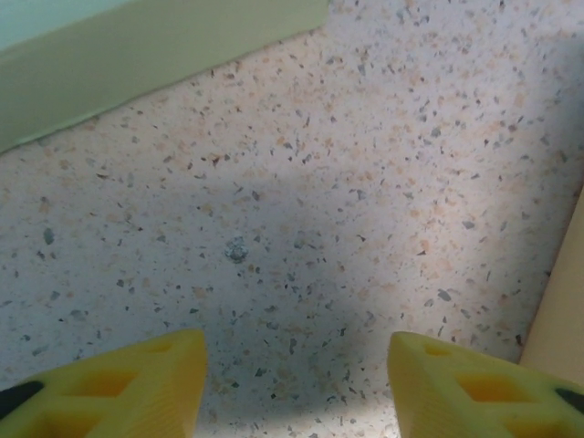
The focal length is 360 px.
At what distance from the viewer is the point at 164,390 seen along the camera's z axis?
0.067 m

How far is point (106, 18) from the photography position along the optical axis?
89 millimetres

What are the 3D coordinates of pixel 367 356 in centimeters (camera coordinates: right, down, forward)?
(2.5, 4.6, 11.8)

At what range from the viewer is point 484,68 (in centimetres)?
13.3

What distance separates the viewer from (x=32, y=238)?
119 mm

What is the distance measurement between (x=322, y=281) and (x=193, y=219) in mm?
49

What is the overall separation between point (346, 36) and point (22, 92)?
0.352ft

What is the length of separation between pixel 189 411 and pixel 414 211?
0.093 meters

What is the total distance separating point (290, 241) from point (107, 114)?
0.260ft

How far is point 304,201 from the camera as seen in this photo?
0.124 metres

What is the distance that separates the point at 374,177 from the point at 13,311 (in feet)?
0.426

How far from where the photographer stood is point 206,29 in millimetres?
107

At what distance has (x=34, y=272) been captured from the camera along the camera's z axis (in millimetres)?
118

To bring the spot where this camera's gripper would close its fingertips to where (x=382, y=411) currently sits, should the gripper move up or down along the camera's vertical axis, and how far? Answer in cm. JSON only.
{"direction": "down", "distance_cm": 2.9}

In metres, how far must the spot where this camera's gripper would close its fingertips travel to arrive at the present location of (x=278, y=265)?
0.034

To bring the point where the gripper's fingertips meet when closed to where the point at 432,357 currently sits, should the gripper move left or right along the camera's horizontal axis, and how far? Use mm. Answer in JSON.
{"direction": "right", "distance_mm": 28}

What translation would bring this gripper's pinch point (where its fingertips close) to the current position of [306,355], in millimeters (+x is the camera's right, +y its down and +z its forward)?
(3, 11, 24)

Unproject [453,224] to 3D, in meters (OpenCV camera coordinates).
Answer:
(0.057, 0.002, 0.125)

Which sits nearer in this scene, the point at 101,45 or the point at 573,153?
the point at 101,45

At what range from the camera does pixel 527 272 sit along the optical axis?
0.404ft

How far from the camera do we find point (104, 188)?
0.401 feet

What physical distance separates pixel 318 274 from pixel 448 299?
4.6 cm

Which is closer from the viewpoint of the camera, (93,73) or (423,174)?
(93,73)

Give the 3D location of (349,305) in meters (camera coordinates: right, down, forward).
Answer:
(0.020, 0.029, 0.120)

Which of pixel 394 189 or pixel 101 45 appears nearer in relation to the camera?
pixel 101 45
